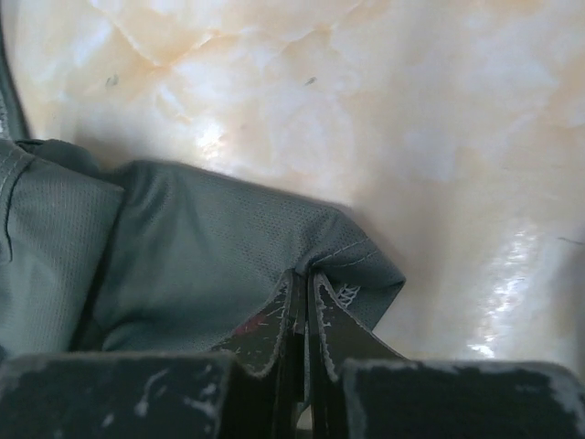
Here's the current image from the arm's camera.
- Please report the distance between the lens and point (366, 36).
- 0.129 m
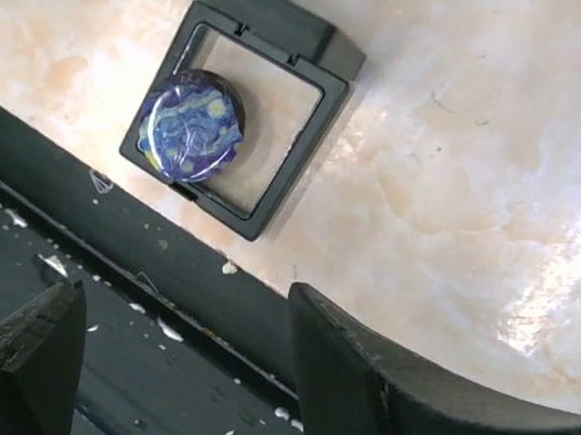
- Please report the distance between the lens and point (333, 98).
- 0.199 m
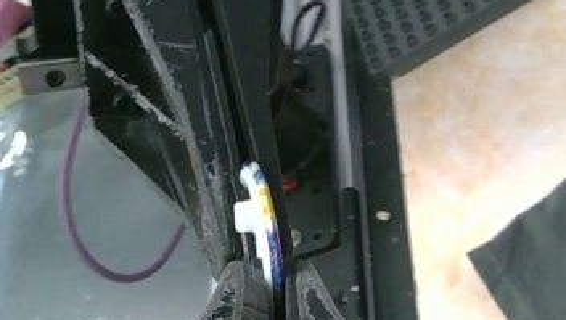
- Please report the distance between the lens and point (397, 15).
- 0.553 m
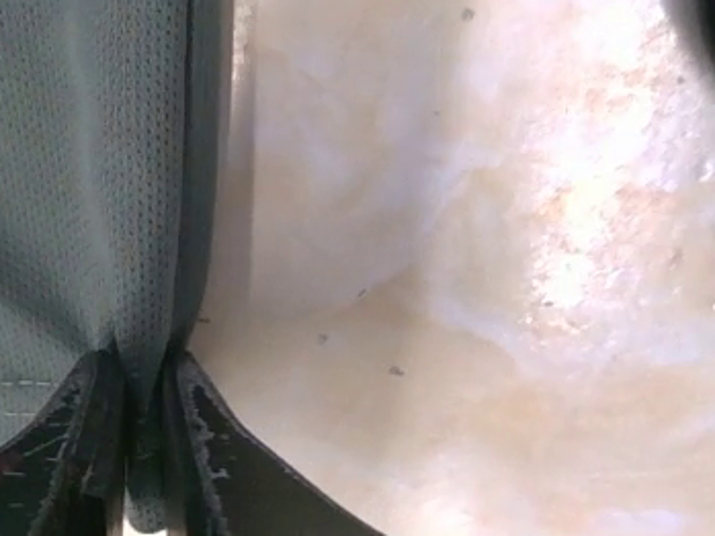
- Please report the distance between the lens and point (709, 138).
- 0.127 m
